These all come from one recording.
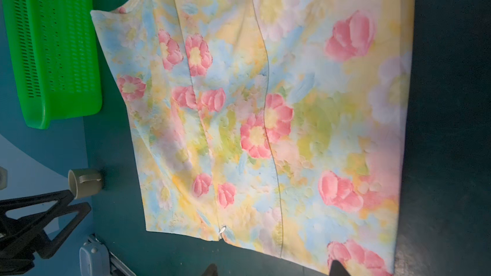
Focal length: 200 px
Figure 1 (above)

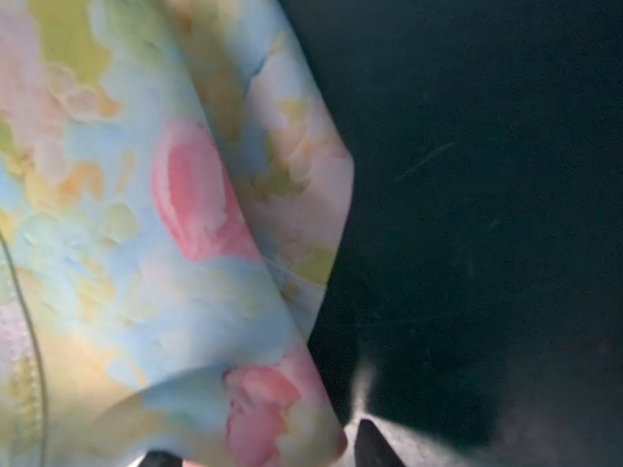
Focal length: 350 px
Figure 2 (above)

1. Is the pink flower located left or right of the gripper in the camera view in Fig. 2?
Left
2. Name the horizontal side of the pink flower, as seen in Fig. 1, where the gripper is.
Left
